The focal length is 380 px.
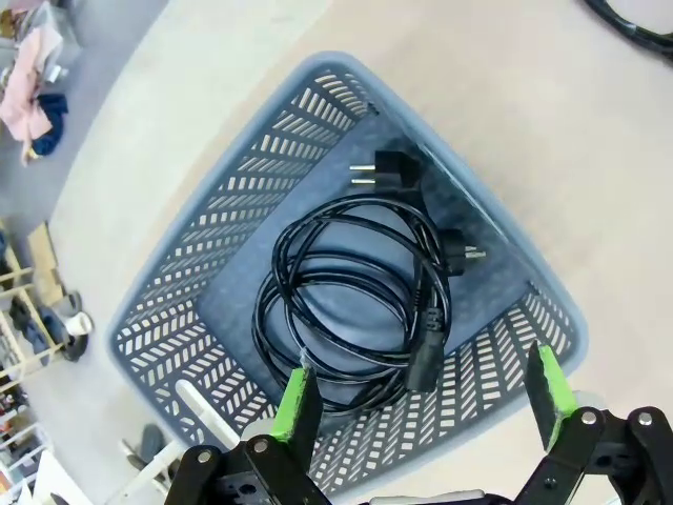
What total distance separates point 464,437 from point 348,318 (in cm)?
16.5

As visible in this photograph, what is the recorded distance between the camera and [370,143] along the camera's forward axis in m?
0.30

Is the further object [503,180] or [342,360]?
[342,360]

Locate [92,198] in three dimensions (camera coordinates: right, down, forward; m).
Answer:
(-1.289, -0.314, 1.692)

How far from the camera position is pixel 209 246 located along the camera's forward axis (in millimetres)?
300

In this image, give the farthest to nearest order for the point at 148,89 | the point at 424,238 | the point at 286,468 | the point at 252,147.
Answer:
the point at 148,89 > the point at 424,238 > the point at 252,147 > the point at 286,468

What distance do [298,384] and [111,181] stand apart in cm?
190.2

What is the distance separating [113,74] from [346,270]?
74.20 inches

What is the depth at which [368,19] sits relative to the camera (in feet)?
0.94

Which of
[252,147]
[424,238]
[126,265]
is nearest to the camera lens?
[252,147]

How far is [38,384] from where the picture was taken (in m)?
2.42

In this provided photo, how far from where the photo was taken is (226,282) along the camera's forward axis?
1.243 ft

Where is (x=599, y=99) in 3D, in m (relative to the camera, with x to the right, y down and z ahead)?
(0.215, -0.131, 0.242)

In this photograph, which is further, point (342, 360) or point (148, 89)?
point (148, 89)

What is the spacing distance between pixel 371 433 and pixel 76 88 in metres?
2.29

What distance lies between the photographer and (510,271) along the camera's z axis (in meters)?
0.29

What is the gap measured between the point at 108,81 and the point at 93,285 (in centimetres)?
110.0

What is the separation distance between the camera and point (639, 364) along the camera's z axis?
0.27 m

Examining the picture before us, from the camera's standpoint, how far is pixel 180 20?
4.397ft

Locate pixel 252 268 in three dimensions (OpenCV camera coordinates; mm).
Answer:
(-83, 10, 366)

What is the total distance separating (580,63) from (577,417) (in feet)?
0.96

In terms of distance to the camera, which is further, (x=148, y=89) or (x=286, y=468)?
(x=148, y=89)

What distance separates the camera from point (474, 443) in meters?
0.34
